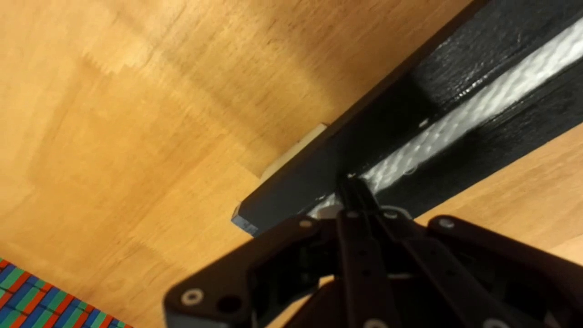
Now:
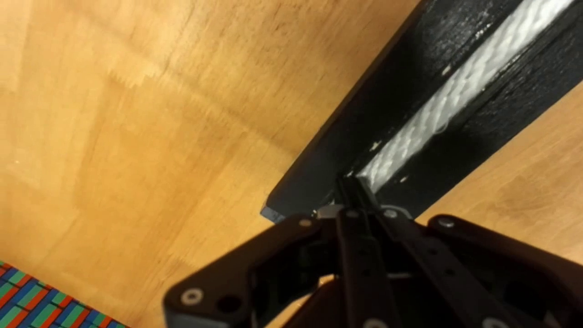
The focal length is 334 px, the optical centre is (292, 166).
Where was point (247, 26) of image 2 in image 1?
[238, 34]
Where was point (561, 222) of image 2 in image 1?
hidden
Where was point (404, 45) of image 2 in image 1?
[390, 98]
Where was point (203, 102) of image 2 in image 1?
[183, 99]
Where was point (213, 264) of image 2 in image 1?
on the gripper
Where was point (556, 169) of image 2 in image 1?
[498, 203]
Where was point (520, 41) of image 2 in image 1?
[489, 112]
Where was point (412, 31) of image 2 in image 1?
[400, 87]
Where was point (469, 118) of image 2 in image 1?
[436, 167]
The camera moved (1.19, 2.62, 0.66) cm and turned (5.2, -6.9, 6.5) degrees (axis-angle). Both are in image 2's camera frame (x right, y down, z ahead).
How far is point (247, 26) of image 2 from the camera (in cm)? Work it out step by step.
In image 1: (238, 34)
Lens distortion: small
With the camera's turn undone = (238, 34) rotated by (-5.2, 6.9, -6.5) degrees = (267, 74)
Disparity in y = 74 - 26 = 48 px
Pixels from centre = 74 - 166 = -92 px
Depth = (focal length * move down - pixels from centre * move ahead) / disparity = (334 * 2.62 - (-92) * 0.66) / 48 = (875.08 - (-60.72)) / 48 = 935.8 / 48 = 19.5 cm
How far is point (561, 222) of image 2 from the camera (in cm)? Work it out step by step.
In image 1: hidden, so can't triangulate
Depth ~ 22.4 cm
